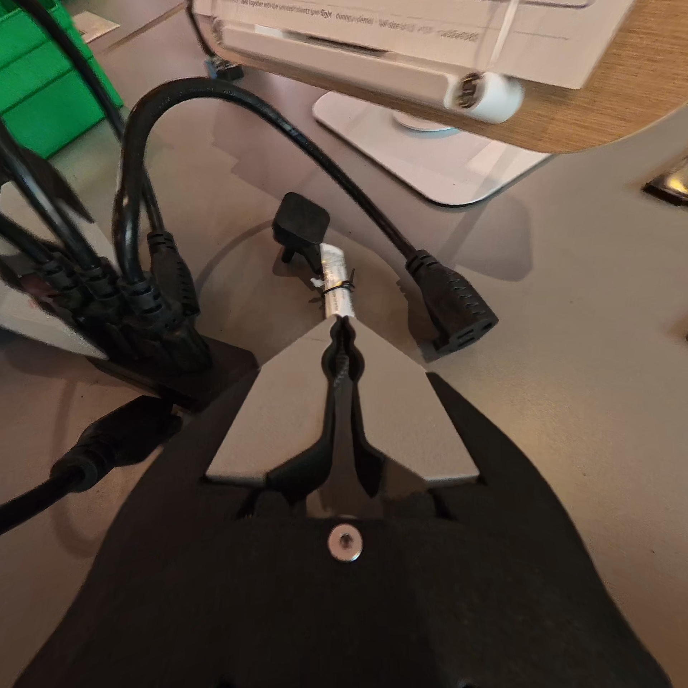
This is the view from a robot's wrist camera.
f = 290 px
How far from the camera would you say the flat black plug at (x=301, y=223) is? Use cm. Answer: 18.8 centimeters.
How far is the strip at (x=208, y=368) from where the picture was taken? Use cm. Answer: 16.1 centimeters.
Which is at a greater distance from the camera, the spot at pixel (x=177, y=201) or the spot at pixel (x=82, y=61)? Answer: The spot at pixel (x=177, y=201).
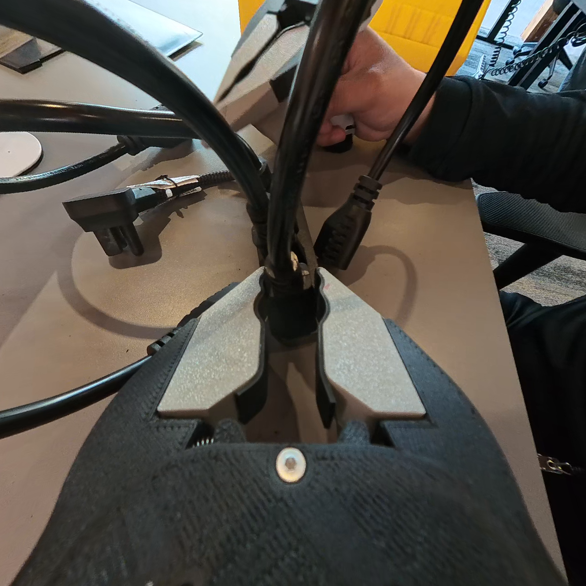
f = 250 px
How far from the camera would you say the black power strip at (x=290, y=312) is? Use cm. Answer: 13.3 centimeters.
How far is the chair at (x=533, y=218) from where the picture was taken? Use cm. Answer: 35.1 centimeters.
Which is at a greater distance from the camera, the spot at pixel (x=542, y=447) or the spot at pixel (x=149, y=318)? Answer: The spot at pixel (x=542, y=447).
